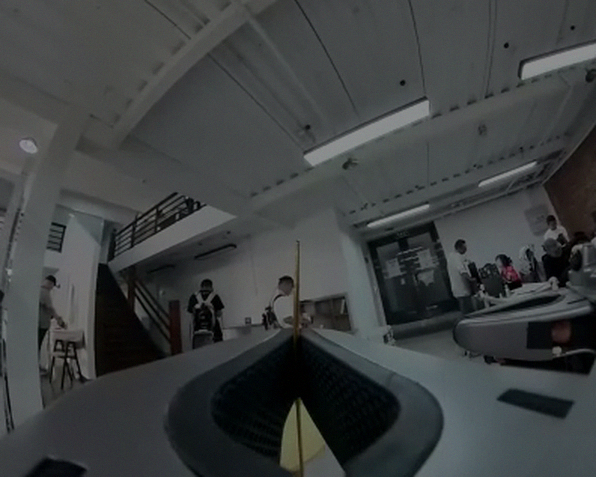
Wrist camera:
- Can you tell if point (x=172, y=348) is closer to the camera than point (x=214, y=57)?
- No.
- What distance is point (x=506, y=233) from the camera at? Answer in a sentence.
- It's about 4.44 m away.
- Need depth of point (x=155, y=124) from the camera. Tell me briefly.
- Close to 1.79 m.
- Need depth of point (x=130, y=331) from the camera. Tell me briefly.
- 3.77 m, roughly.
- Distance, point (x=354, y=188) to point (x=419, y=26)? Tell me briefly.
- Estimated: 2.63 m.
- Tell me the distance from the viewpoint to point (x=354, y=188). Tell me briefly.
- Depth: 3.71 m.
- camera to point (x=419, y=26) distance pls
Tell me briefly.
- Somewhere near 1.20 m.
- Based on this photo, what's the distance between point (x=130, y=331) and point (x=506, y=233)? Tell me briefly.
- About 8.68 m.
